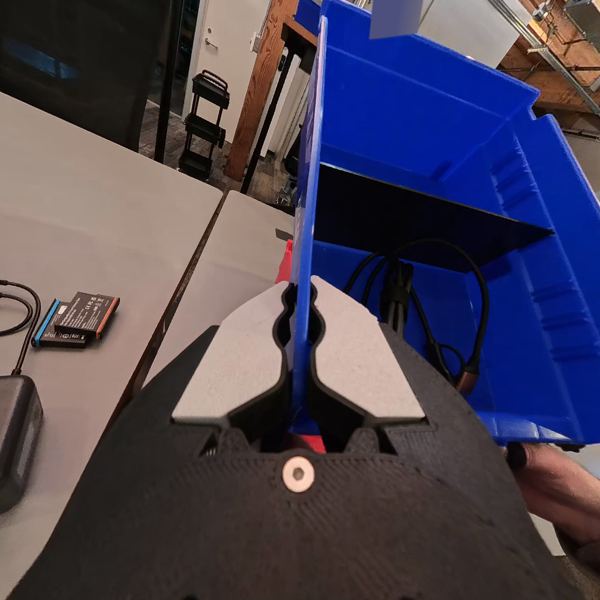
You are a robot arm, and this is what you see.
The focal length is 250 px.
Along the optical axis, what's the offset from the point at (151, 187) to the point at (539, 34) in mm?
Answer: About 2942 millimetres.
Calculate the distance from the point at (280, 358) to the point at (107, 537). (Unit: mm)
Answer: My estimate is 50 millimetres.
In terms of distance to the camera, which is greater: the point at (189, 164) or the point at (280, 358)?
Answer: the point at (189, 164)
How far from the point at (151, 187) is the point at (177, 401) in mm?
Answer: Roughly 619 millimetres.
What's the depth to the point at (157, 261) in mm?
Answer: 400 millimetres from the camera.
I'd like to know which is nearer the camera: the point at (107, 537) or the point at (177, 401).
Answer: The point at (107, 537).
Give an estimate of the distance between the point at (157, 261) and the point at (539, 34). (Unit: mm)
Answer: It comes to 5926 millimetres.
